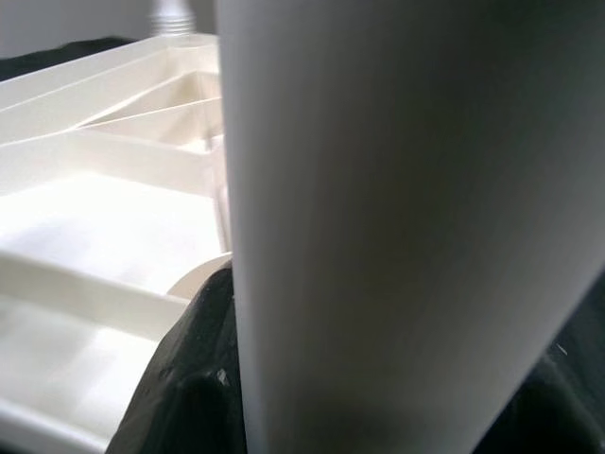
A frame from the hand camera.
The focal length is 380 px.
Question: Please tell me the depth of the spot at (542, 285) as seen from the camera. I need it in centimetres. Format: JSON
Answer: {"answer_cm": 5.8}

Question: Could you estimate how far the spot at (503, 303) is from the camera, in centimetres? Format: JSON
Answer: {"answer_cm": 5.7}

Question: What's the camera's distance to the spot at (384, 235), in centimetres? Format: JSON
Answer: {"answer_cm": 5.2}

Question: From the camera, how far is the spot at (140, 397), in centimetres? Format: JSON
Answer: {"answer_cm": 6.1}

